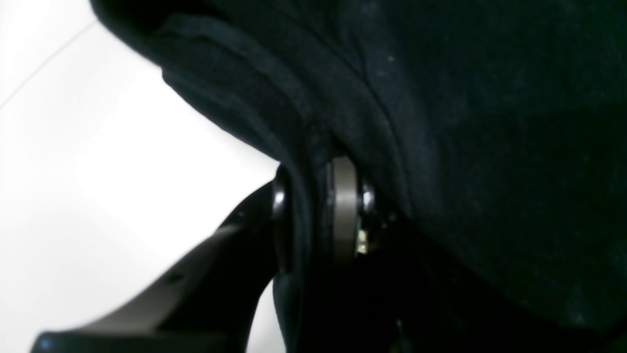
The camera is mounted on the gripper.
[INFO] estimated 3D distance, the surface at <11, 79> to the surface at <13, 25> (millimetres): 41
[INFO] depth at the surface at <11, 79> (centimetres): 21
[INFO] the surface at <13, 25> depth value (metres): 0.20
